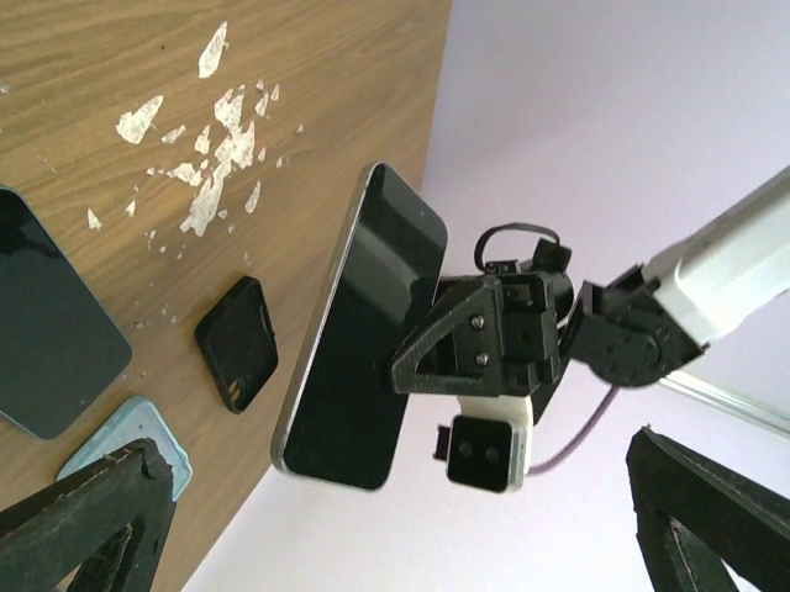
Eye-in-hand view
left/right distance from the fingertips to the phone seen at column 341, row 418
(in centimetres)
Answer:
Probably 2.4 centimetres left.
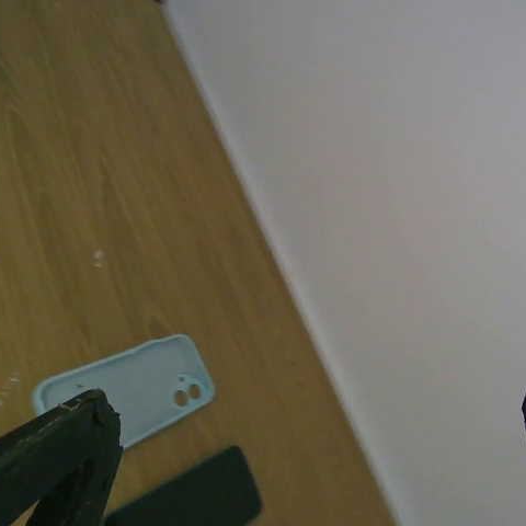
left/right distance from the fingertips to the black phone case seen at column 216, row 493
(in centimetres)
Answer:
Probably 9.5 centimetres left.
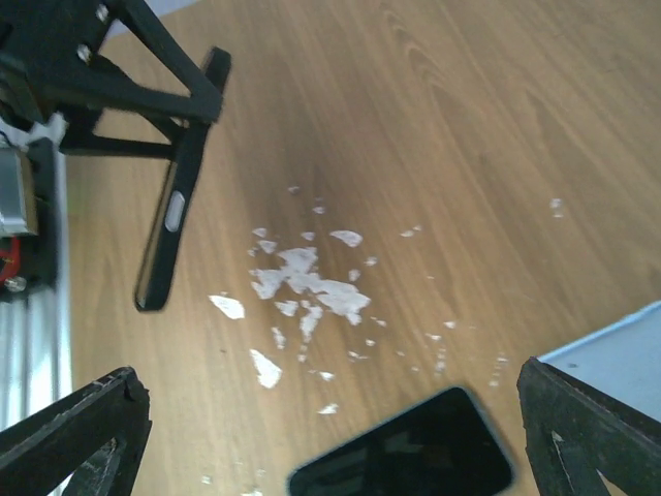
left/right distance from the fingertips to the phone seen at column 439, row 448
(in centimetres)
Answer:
Probably 7.3 centimetres right.
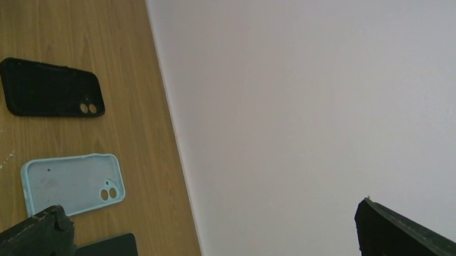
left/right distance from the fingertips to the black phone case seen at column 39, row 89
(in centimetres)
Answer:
Probably 23.3 centimetres left.
